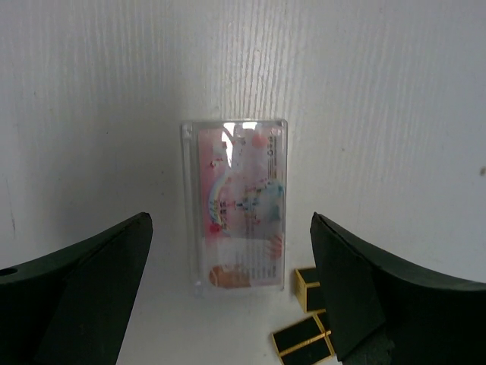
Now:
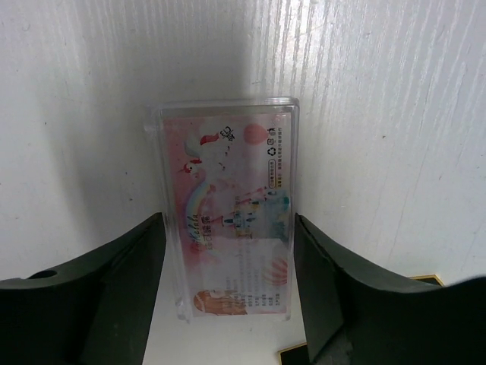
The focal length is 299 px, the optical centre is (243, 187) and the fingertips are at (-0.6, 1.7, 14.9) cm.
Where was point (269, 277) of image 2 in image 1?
[268, 251]
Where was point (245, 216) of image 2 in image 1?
[251, 201]
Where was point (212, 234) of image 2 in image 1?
[227, 216]
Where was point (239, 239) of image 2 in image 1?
[246, 219]
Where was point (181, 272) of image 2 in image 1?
[200, 250]
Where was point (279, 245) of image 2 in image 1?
[276, 225]
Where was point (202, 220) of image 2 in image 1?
[220, 204]
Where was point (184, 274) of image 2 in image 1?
[203, 252]
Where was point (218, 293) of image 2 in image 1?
[229, 267]
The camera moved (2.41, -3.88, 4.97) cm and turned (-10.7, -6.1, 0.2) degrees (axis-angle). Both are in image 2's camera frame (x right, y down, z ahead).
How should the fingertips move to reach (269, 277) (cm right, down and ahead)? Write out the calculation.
Match in image 1: (268, 251)
Lens distortion: small
With the camera's turn undone = (268, 251) rotated by (10.7, 6.1, -0.2) degrees = (300, 195)
Disparity in y = 195 − 277 = -82 px
Pixels from centre = 195 − 187 = 8 px
Depth = (focal length × move down − pixels from centre × move ahead) ÷ disparity = (299 × (-3.88) − 8 × 4.97) ÷ (-82) = (-1160.12 − 39.76) ÷ (-82) = -1199.88 ÷ (-82) = 14.6 cm
Right of the camera = (x − centre x) × depth ÷ focal length = (269 − 243) × 14.6 ÷ 299 = 1.3 cm
Down from the camera = (y − centre y) × depth ÷ focal length = (277 − 187) × 14.6 ÷ 299 = 4.4 cm
Offset = (right, down, depth) − fingertips = (1.3, 4.4, 14.6) − (-0.6, 1.7, 14.9) = (1.9, 2.7, -0.3) cm
Between the fingers? maybe
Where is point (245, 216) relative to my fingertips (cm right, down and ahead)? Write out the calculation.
Match in image 1: (251, 201)
Lens distortion: small
With the camera's turn undone = (251, 201) rotated by (10.7, 6.1, -0.2) degrees = (283, 145)
Disparity in y = 145 − 216 = -71 px
Pixels from centre = 145 − 187 = -42 px
Depth = (focal length × move down − pixels from centre × move ahead) ÷ disparity = (299 × (-3.88) − (-42) × 4.97) ÷ (-71) = (-1160.12 − (-208.74)) ÷ (-71) = -951.38 ÷ (-71) = 13.4 cm
Right of the camera = (x − centre x) × depth ÷ focal length = (245 − 243) × 13.4 ÷ 299 = 0.1 cm
Down from the camera = (y − centre y) × depth ÷ focal length = (216 − 187) × 13.4 ÷ 299 = 1.3 cm
Offset = (right, down, depth) − fingertips = (0.1, 1.3, 13.4) − (-0.6, 1.7, 14.9) = (0.7, -0.4, -1.5) cm
Between the fingers? maybe
